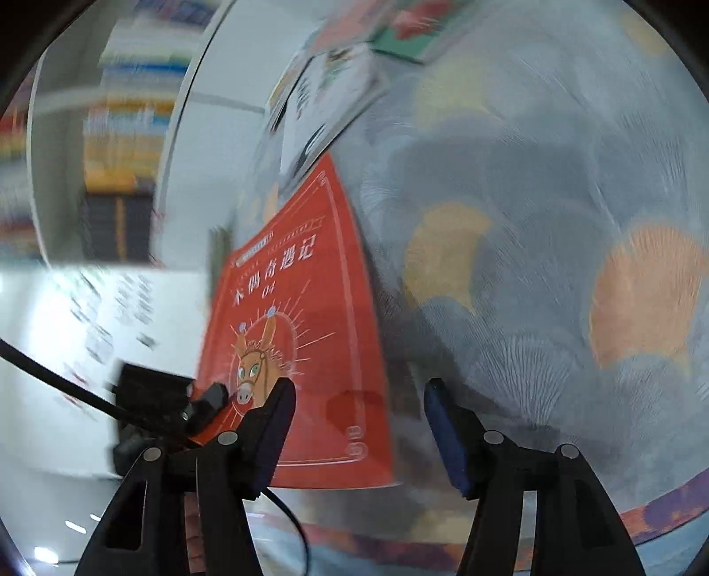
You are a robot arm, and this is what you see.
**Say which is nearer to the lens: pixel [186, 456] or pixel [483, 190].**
pixel [186, 456]

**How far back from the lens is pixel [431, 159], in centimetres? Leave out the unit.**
11.1

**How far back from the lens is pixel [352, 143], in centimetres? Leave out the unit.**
16.0

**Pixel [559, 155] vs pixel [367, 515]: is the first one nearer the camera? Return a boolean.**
true

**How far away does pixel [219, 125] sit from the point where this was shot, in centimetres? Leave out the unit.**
38.7

